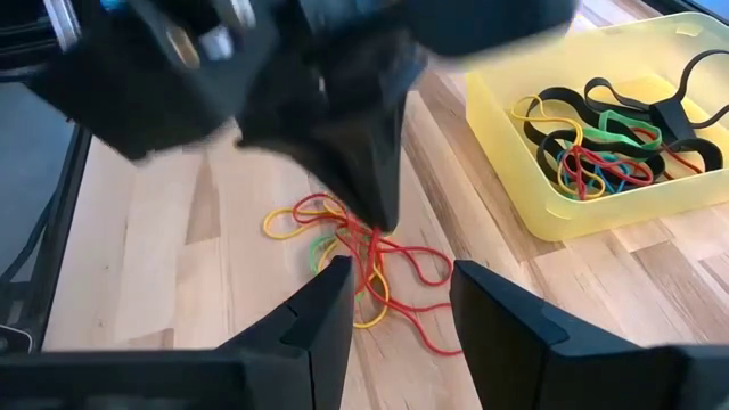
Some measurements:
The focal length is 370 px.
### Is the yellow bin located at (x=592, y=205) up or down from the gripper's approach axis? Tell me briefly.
The gripper should go down.

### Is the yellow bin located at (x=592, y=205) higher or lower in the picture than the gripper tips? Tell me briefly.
The yellow bin located at (x=592, y=205) is higher in the picture.

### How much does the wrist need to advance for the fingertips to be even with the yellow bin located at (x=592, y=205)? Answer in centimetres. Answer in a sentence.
The fingertips would draw even with the yellow bin located at (x=592, y=205) after a forward move of 13.5cm.

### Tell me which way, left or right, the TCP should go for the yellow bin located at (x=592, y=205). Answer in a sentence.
The yellow bin located at (x=592, y=205) is positioned to the gripper's right.

